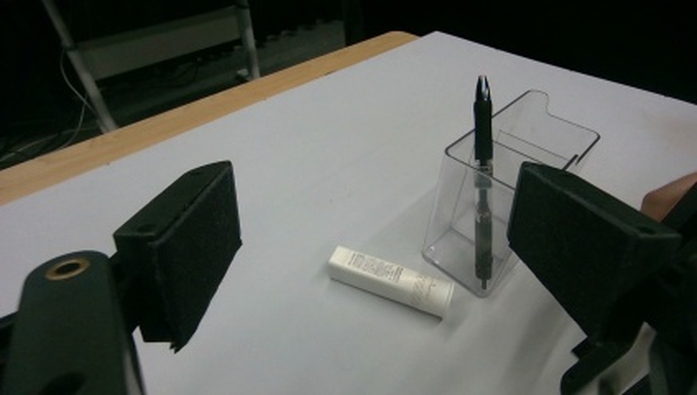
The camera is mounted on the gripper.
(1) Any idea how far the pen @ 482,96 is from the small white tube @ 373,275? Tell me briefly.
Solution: Just about 5.5 inches.
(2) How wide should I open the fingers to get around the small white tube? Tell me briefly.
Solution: About 0.9 inches.
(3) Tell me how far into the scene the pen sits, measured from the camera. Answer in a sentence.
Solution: The depth is 8.9 inches.
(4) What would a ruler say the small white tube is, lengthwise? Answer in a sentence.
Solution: I'd put the small white tube at 3.4 inches.
